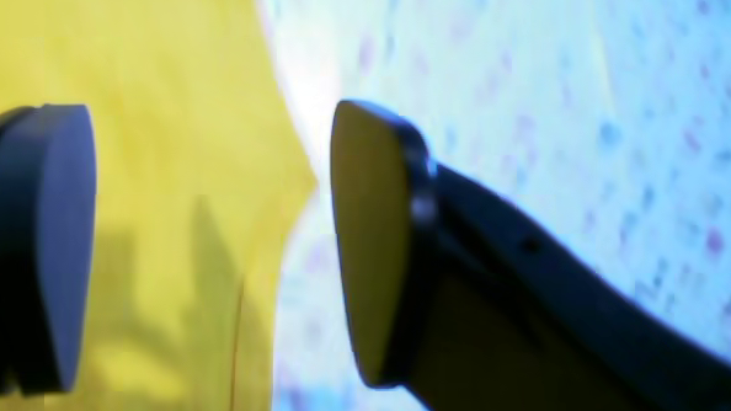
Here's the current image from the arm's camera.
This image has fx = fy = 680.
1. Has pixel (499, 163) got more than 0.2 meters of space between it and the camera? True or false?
true
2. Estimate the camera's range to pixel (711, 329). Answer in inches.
around 16.3 inches
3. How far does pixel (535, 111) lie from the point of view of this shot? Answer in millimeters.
around 401 millimeters
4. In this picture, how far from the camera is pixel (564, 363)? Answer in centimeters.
around 7.1 centimeters
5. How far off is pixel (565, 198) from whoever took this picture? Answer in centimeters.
around 39.1 centimeters
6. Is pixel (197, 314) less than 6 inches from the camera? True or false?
false
